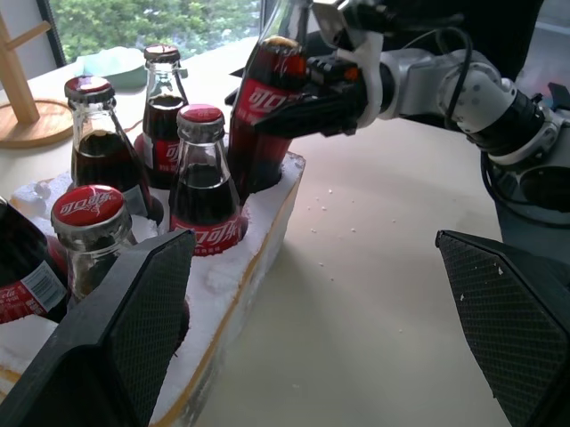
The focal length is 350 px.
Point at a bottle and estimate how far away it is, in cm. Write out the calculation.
Position in the image: (103, 159)
Endpoints: (71, 169), (130, 145)
Span in pixels = √((130 − 71)² + (169 − 145)²) = 64 px
Actual span ≈ 4.4 cm
Distance from the camera = focal length × actual span / span in pixels = 350 × 4.4 / 64 = 24.1 cm
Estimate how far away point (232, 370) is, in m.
0.27
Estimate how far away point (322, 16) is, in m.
0.29
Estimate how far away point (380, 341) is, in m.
0.30
